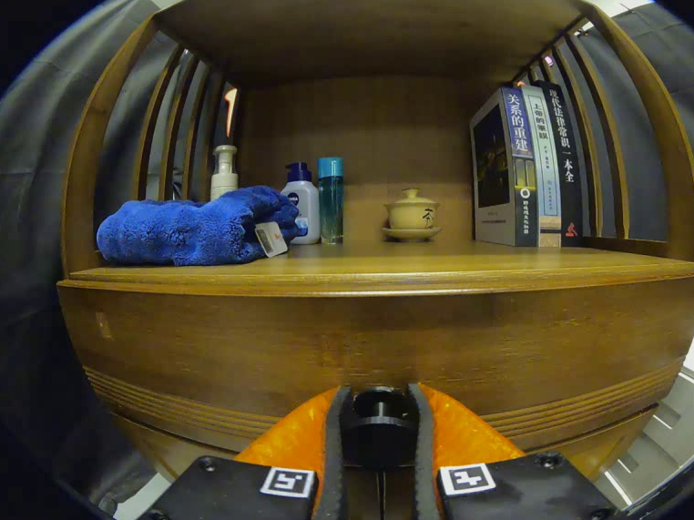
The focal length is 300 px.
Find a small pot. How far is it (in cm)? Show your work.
Location: (414, 209)
Edge pixels: (386, 209), (436, 209)
Size in pixels = 436 - 386 = 50 px
Physical size ≈ 7.2 cm
Depth = focal length × physical size / size in pixels = 300 × 7.2 / 50 = 43.2 cm
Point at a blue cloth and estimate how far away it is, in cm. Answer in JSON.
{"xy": [179, 232], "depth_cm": 18.4}
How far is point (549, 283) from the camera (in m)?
0.145
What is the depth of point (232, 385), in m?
0.155
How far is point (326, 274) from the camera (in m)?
0.152
